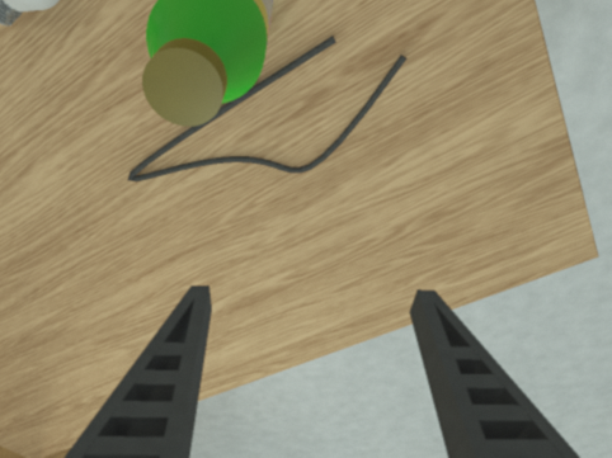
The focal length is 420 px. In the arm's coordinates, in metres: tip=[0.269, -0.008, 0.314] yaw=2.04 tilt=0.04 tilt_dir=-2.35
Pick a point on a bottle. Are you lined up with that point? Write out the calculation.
Bottle: pixel (215, 23)
Where the gripper would land: (297, 43)
Gap right in the image ≈ -0.038 m
Gap up in the image ≈ 0.046 m
Image right, in the arm's axes = (cos(yaw), sin(yaw)) = (cos(2.04), sin(2.04)) = (-0.452, 0.892)
Image up, in the arm's axes = (-sin(yaw), cos(yaw)) = (-0.892, -0.452)
Move = gap right × image right + gap up × image up = -0.038 × (-0.452, 0.892) + 0.046 × (-0.892, -0.452) = (-0.024, -0.055) m
Target = tip + move = (0.269, -0.008) + (-0.024, -0.055) = (0.245, -0.063) m
Length of the move = √((-0.024)² + (-0.055)²) = 0.060 m
Lined up (within 0.02 m)? 0.060 ≥ 0.02, so no
